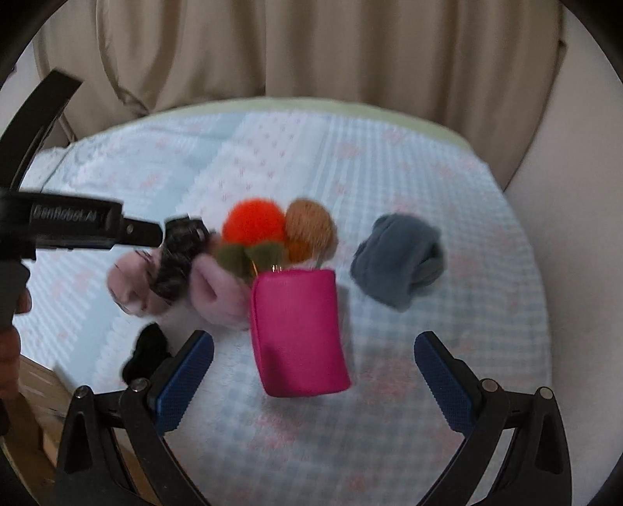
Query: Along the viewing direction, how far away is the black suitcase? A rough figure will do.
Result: Not visible
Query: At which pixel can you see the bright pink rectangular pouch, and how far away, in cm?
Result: (298, 331), 17 cm
